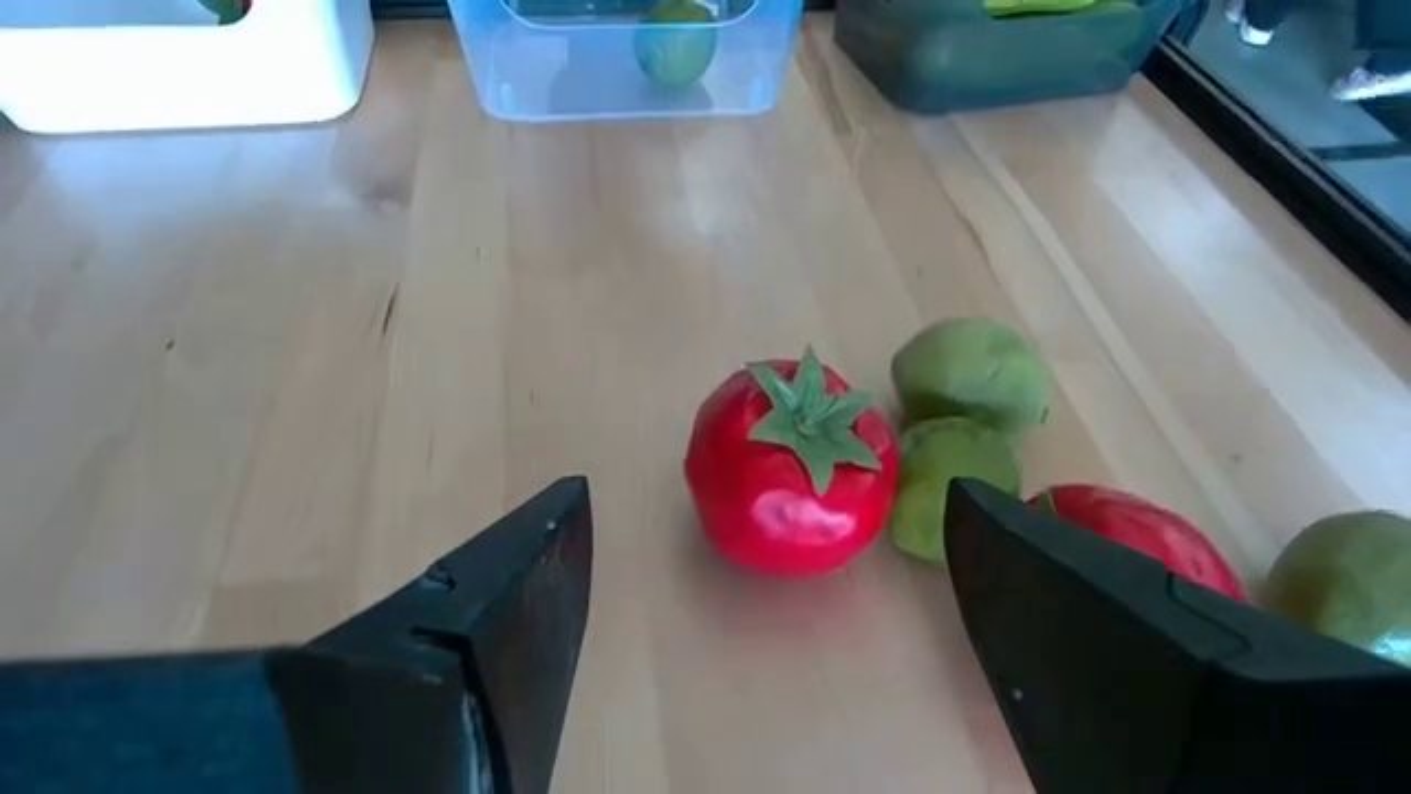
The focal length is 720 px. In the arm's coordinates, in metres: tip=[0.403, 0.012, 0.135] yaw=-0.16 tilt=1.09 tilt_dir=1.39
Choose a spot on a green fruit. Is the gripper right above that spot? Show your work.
Green fruit: pixel (1339, 576)
Where the gripper would land: (724, 769)
Offset right in the picture ~ 0.190 m
Offset up in the picture ~ 0.049 m
Picture right, in the arm's axes = (cos(yaw), sin(yaw)) = (cos(-0.16), sin(-0.16)) = (0.987, -0.159)
Picture up, in the arm's axes = (-sin(yaw), cos(yaw)) = (0.159, 0.987)
Move = offset right * picture right + offset up * picture up = 0.190 * (0.987, -0.159) + 0.049 * (0.159, 0.987) = (0.195, 0.018) m
New position = tip + move = (0.403, 0.012) + (0.195, 0.018) = (0.598, 0.030) m
Distance to move = sqrt(0.195**2 + 0.018**2) = 0.196 m
Lined up (within 0.02 m)? 0.196 >= 0.02, so no
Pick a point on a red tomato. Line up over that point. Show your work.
Red tomato: pixel (1099, 508)
Where the gripper would land: (724, 769)
Offset right in the picture ~ 0.105 m
Offset up in the picture ~ 0.054 m
Picture right, in the arm's axes = (cos(yaw), sin(yaw)) = (cos(-0.16), sin(-0.16)) = (0.987, -0.159)
Picture up, in the arm's axes = (-sin(yaw), cos(yaw)) = (0.159, 0.987)
Move = offset right * picture right + offset up * picture up = 0.105 * (0.987, -0.159) + 0.054 * (0.159, 0.987) = (0.112, 0.037) m
New position = tip + move = (0.403, 0.012) + (0.112, 0.037) = (0.515, 0.049) m
Distance to move = sqrt(0.112**2 + 0.037**2) = 0.118 m
Already lined up (within 0.02 m)? 0.118 >= 0.02, so no
